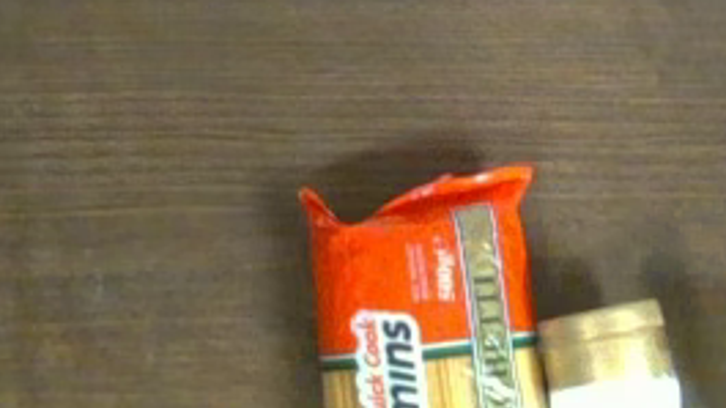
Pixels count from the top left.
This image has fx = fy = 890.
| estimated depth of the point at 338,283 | 33.6 cm. |
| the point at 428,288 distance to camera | 33.2 cm. |
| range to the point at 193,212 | 37.3 cm. |
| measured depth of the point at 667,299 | 37.6 cm. |
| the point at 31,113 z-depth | 37.7 cm. |
